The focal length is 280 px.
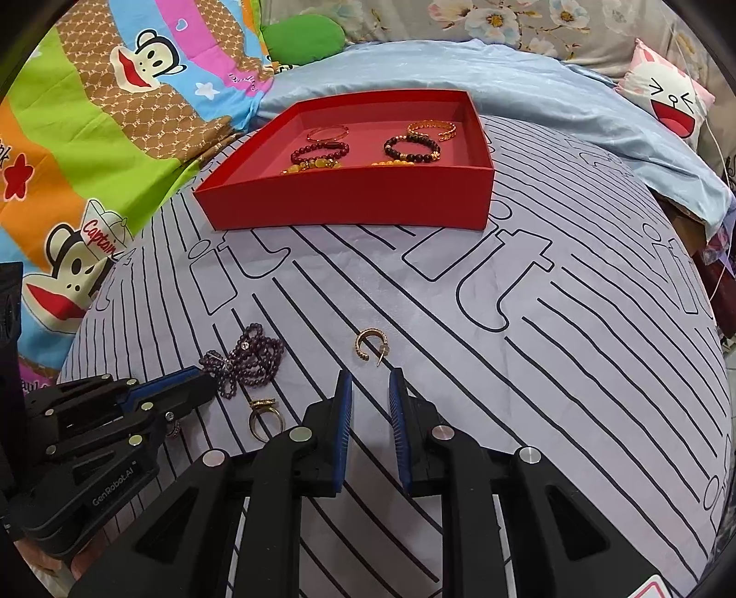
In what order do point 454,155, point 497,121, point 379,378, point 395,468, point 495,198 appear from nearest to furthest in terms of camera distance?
point 395,468 < point 379,378 < point 495,198 < point 454,155 < point 497,121

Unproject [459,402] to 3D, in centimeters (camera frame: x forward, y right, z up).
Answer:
(12.9, 4.4, -4.6)

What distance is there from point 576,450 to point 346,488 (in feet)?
0.378

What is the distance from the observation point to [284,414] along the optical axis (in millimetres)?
139

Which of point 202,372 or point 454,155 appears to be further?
point 454,155

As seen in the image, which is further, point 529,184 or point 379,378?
point 529,184

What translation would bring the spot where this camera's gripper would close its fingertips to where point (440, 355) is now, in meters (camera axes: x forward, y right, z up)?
(0.015, 0.036, 0.012)

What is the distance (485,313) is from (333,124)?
351mm

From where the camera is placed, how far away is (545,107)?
0.325m

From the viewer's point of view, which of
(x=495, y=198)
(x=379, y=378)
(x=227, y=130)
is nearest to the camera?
(x=379, y=378)

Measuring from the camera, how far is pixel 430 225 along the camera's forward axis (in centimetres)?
19.2

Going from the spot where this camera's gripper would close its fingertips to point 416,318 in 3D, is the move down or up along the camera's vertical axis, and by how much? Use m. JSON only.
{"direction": "up", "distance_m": 0.031}

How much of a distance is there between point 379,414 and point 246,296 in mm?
123

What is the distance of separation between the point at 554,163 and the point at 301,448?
1.118 ft

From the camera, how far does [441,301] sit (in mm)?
162

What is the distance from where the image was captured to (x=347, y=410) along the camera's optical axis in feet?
0.308

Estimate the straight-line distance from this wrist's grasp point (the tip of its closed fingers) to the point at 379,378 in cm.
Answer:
1.5

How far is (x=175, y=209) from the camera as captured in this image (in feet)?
0.978

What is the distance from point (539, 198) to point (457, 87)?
0.320 m

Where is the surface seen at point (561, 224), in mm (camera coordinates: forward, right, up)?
(182, 153, 68)

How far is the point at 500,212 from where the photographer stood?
0.196 metres

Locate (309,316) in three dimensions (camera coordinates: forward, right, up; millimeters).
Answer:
(171, -36, -4)

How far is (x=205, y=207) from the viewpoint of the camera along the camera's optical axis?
214 mm

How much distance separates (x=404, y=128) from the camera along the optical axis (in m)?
0.309

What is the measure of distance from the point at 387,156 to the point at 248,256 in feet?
0.572

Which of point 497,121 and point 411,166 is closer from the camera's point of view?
point 411,166

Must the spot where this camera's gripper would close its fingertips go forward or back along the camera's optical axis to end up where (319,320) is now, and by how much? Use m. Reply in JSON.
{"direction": "forward", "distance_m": 0.039}
